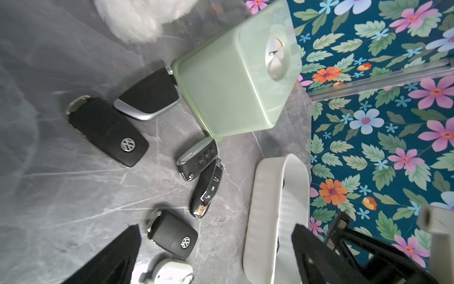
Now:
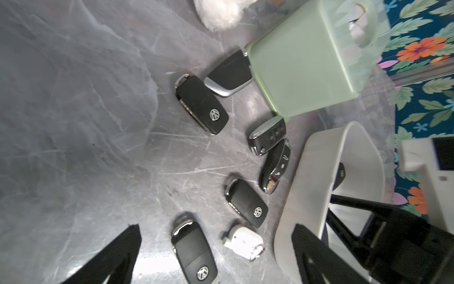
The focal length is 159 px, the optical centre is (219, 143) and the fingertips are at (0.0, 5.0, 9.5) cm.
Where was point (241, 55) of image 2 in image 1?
[164, 74]
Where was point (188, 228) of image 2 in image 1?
out of view
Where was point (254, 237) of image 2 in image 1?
[182, 269]
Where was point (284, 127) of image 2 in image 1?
[215, 149]
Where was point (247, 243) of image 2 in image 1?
[174, 278]
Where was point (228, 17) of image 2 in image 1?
[145, 31]
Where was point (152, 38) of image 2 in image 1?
[27, 44]
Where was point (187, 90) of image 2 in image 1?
[86, 116]
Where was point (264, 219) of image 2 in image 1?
[193, 245]
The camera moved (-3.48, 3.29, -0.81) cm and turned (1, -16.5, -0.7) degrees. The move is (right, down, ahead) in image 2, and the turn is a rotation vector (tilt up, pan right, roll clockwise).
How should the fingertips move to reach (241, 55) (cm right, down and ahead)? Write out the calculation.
Same point in image 1: (164, 74)
Lens distortion: small
With the camera's turn undone = (164, 74) rotated by (-1, 16.5, 0.7) degrees = (213, 80)
Parallax in x = 213 − 241 = -28 px
Pixels from centre = 213 − 219 = -6 px
Depth = (focal length × move right − pixels from centre × move ahead) ÷ parallax = (159 × (-3.48) − (-6) × (-0.81)) ÷ (-28) = (-553.32 − 4.86) ÷ (-28) = -558.18 ÷ (-28) = 19.9 cm
Right of the camera ≈ 2.7 cm
Down from the camera ≈ -10.2 cm
From the fingertips = (right, down, depth) − fingertips = (2.7, -10.2, 19.9) − (0.0, 5.0, 9.5) = (2.7, -15.2, 10.4) cm
Between the fingers? no
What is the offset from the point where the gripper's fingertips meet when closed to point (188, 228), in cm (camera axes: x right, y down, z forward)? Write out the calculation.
Same point in image 1: out of view, so can't triangulate
Estimated depth ≈ 16.1 cm
Right of the camera ≈ -3.1 cm
Down from the camera ≈ 8.1 cm
From the fingertips = (right, down, depth) − fingertips = (-3.1, 8.1, 16.1) − (0.0, 5.0, 9.5) = (-3.1, 3.1, 6.6) cm
Between the fingers? no
